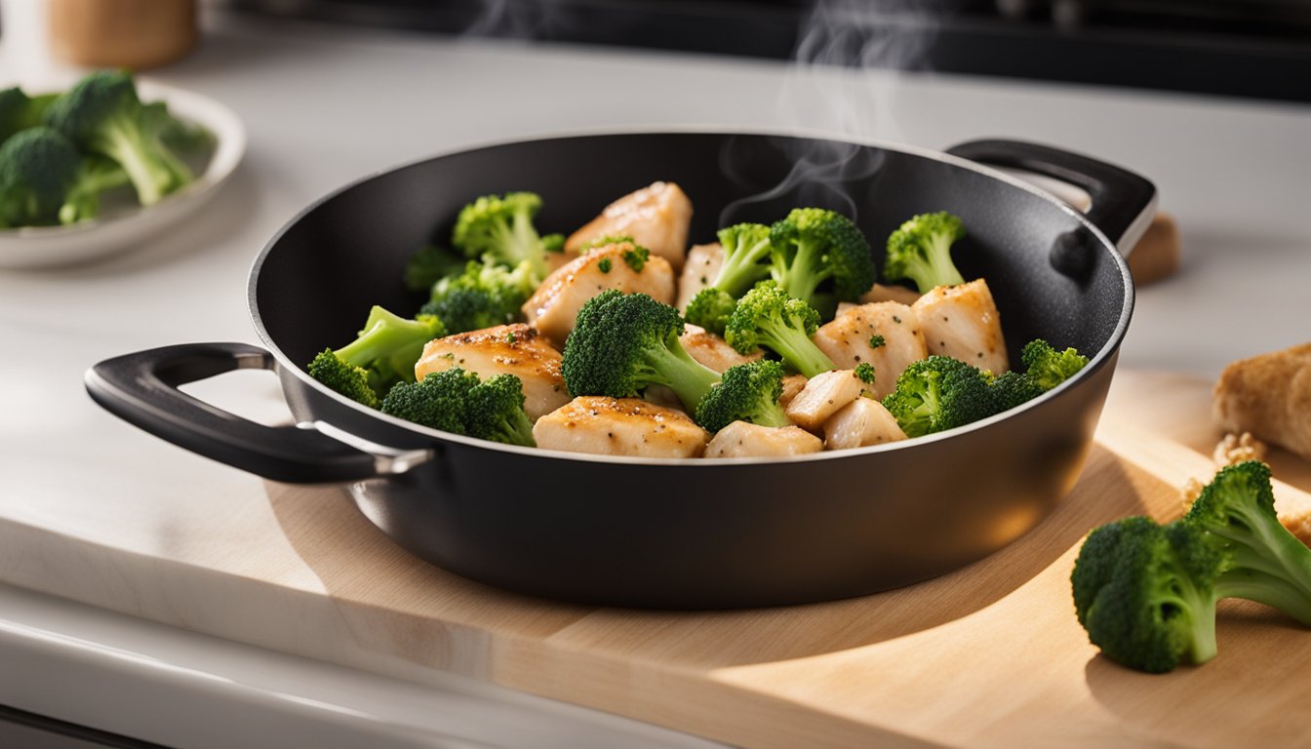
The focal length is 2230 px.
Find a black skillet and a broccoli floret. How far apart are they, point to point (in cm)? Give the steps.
Black skillet: pixel (677, 502), depth ≈ 64.3 cm
Broccoli floret: pixel (632, 350), depth ≈ 72.7 cm
Difference across the image ≈ 4.7 cm
Depth difference = 72.7 - 64.3 = 8.4 cm
Distance = √(difference across the image² + depth difference²) = √(4.7² + 8.4²) = 9.6 cm
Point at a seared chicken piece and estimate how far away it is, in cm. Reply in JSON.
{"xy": [620, 429], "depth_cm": 69.5}
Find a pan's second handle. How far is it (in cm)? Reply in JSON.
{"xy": [213, 425], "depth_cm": 66.0}
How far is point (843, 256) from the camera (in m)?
0.801
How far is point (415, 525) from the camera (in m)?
0.686
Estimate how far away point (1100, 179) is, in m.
0.829
